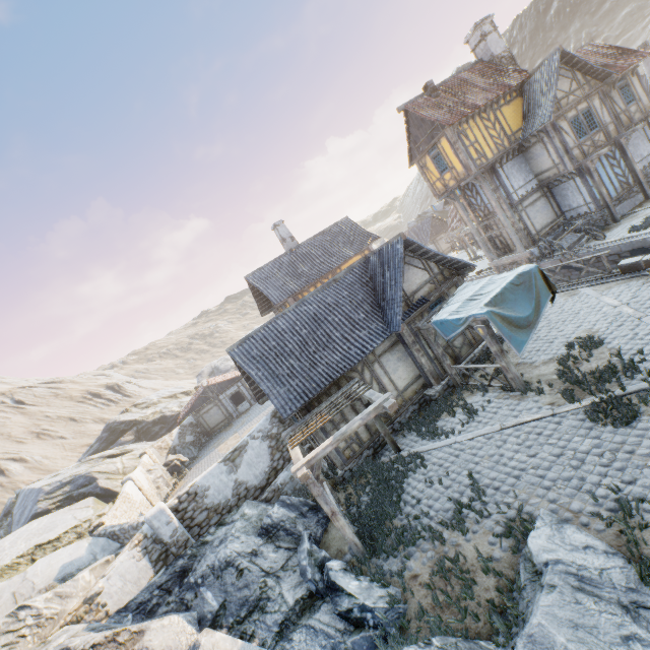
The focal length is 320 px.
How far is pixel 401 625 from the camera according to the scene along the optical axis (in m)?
6.50

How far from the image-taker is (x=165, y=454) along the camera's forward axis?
91.2 ft

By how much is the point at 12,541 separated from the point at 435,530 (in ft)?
75.4

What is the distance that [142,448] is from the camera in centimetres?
2808

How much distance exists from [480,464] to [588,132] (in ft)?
68.1

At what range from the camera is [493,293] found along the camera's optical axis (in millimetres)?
10734

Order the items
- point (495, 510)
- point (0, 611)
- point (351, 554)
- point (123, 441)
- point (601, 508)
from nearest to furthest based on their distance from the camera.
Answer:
point (601, 508)
point (495, 510)
point (351, 554)
point (0, 611)
point (123, 441)

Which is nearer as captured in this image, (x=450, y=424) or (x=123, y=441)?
(x=450, y=424)

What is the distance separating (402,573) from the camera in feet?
24.5

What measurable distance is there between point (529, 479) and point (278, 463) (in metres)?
9.67

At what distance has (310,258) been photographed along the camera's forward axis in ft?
80.3

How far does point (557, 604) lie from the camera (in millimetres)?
4785

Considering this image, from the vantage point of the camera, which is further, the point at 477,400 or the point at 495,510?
the point at 477,400

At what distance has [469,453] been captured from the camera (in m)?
9.55

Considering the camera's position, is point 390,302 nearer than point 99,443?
Yes

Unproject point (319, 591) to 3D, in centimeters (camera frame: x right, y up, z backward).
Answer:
(-14, -650, -793)

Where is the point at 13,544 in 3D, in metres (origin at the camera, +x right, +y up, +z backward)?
(-16.54, -11.68, -17.27)

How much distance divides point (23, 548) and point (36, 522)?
13.1ft

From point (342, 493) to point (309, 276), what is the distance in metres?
15.0

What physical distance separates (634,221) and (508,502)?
1857cm

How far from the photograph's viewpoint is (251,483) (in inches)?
522

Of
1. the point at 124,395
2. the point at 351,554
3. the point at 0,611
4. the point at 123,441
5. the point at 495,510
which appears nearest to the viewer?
the point at 495,510

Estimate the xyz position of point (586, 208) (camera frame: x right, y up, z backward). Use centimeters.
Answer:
(1593, 708, -1980)
